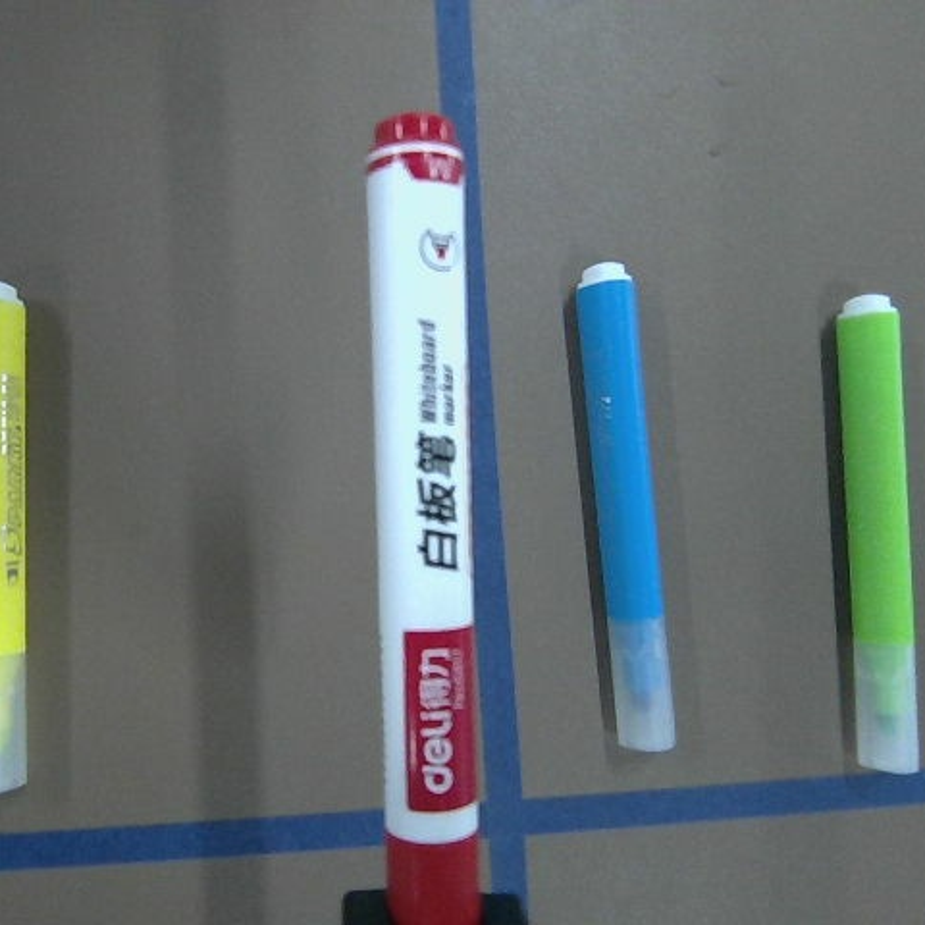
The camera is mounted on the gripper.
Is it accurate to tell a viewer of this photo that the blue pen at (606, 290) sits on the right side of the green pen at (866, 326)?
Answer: no
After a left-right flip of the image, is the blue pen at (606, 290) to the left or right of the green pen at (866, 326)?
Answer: right
